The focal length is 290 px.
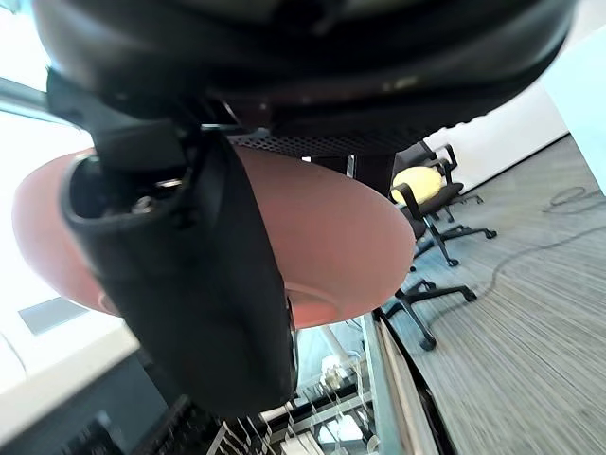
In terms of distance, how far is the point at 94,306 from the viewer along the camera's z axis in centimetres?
8.0

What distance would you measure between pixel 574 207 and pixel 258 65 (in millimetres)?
2157

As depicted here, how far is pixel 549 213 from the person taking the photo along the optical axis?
168.0cm

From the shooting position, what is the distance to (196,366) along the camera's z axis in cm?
6.1

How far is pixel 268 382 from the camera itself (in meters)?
0.067

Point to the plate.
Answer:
[331,238]

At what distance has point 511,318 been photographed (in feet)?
3.640

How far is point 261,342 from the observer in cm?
6.1

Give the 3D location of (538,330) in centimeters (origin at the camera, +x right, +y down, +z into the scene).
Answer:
(80.3, 33.3, 99.2)

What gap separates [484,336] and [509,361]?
6.69 inches

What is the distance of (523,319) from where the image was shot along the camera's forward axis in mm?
1078

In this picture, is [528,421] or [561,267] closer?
[528,421]

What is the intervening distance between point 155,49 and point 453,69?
0.046 m

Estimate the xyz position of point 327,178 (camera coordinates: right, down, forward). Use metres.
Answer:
(0.005, -0.014, 0.075)

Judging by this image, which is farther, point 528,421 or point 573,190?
point 573,190

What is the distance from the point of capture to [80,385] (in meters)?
0.331

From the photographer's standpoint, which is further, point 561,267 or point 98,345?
point 561,267

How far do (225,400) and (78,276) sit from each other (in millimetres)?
50
